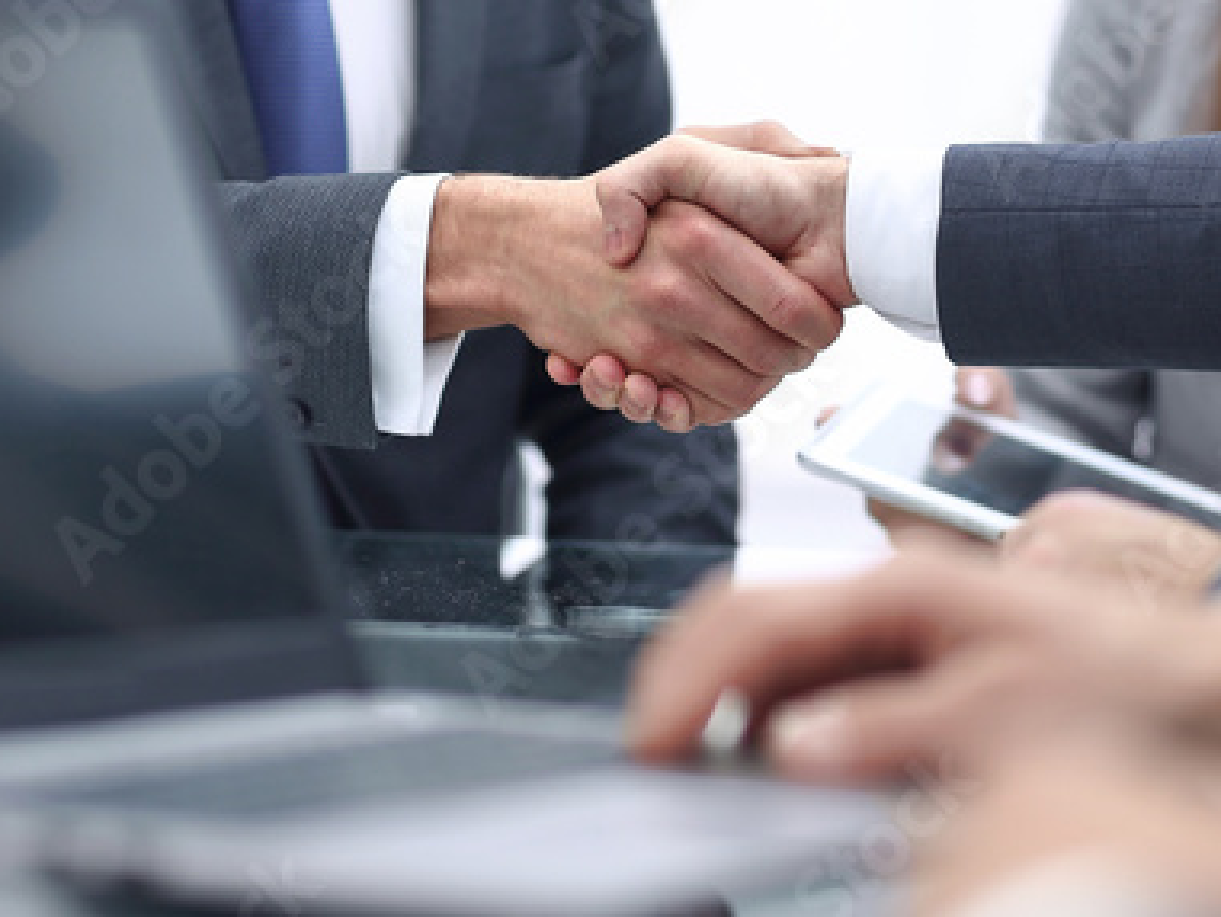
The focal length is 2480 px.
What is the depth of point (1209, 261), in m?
0.904
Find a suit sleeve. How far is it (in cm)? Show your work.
Location: (312, 296)
Opposite edges: (296, 177), (331, 444)
Apparent size = sqrt((331 - 296)^2 + (444 - 177)^2) = 269 px
Actual size ≈ 10.7 cm
Depth = focal length * actual size / apparent size = 2480 * 10.7 / 269 = 98.6 cm
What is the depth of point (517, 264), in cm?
102.0
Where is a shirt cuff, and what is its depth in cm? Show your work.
Location: (405, 315)
Opposite edges: (405, 177), (405, 434)
Apparent size = 434 - 177 = 257 px
Actual size ≈ 10.3 cm
Depth = focal length * actual size / apparent size = 2480 * 10.3 / 257 = 99.4 cm
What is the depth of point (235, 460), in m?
0.648
